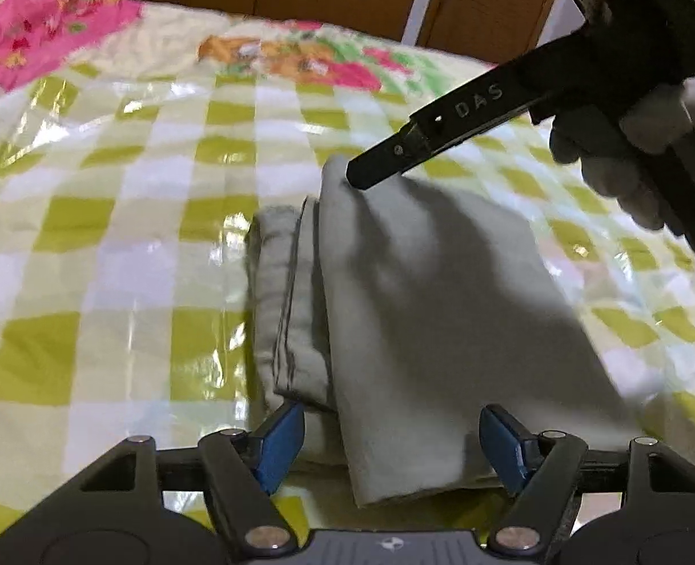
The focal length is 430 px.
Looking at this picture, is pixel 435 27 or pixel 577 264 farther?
pixel 435 27

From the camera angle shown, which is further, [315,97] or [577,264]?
[315,97]

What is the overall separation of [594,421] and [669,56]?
16.0cm

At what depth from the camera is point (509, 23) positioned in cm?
254.0

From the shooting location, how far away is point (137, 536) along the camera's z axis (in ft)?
0.171

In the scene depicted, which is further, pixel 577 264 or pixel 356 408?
pixel 577 264

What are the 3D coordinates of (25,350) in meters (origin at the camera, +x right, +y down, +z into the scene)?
(-0.181, 0.033, 0.184)

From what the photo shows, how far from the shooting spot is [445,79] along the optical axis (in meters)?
0.795

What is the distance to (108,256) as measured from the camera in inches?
9.52

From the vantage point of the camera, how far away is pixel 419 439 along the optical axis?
14.4 cm

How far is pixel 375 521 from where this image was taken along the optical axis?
6.26 inches

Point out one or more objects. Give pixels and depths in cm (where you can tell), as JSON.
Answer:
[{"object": "grey pants", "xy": [434, 309]}, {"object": "green-checked bed cover", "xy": [103, 270], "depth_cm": 23.3}]

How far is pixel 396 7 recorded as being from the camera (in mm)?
1992

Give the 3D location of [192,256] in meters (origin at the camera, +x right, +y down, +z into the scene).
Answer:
(-0.098, -0.017, 0.257)

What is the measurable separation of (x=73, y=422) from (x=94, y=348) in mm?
44

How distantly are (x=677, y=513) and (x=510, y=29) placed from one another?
3.371 m

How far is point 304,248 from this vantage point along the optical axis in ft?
0.740

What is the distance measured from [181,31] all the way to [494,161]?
0.766 metres
